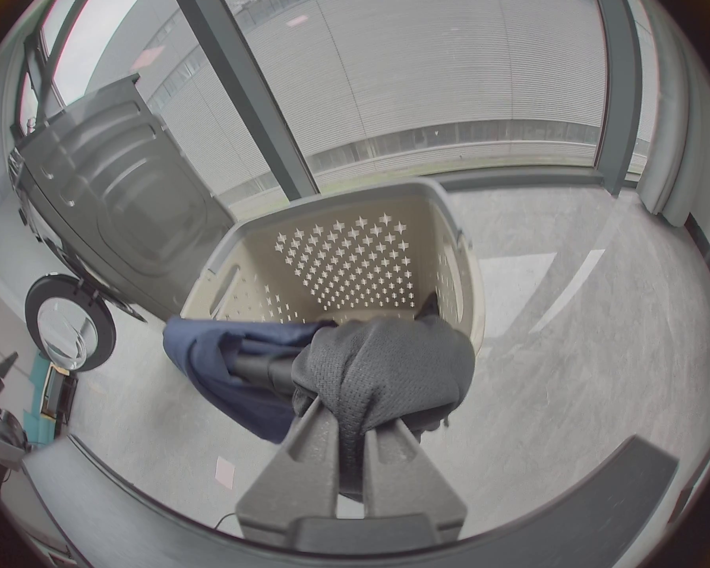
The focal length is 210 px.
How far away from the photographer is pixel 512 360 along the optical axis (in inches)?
15.04

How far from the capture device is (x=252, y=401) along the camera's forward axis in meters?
0.249

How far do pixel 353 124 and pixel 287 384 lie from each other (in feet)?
2.851

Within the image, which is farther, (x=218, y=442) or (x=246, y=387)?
(x=218, y=442)

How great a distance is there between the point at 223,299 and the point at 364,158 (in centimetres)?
77.7

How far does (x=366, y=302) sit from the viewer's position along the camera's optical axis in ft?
1.767

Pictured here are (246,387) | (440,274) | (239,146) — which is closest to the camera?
(246,387)

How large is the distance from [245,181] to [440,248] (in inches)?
41.05

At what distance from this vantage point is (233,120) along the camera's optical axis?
2.043ft

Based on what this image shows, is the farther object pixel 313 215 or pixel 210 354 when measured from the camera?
pixel 313 215

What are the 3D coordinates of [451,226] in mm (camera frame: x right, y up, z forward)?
(104, 61, 204)

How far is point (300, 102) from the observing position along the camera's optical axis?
59.7cm

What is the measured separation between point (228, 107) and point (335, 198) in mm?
806

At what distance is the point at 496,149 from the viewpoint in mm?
660

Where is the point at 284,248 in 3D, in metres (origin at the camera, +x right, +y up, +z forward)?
(-0.142, 0.072, 0.397)

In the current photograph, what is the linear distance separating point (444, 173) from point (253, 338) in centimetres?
92.3

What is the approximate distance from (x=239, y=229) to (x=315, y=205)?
160 millimetres

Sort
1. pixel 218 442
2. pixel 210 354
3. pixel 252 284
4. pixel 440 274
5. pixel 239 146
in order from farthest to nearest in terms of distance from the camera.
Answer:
1. pixel 239 146
2. pixel 218 442
3. pixel 252 284
4. pixel 440 274
5. pixel 210 354

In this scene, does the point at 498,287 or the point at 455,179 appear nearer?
the point at 498,287

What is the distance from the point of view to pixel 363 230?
1.103 feet

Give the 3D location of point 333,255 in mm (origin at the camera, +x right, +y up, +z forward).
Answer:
(-43, 56, 401)

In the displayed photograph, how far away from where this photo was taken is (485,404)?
35.4 centimetres

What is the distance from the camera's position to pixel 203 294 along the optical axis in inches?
11.33
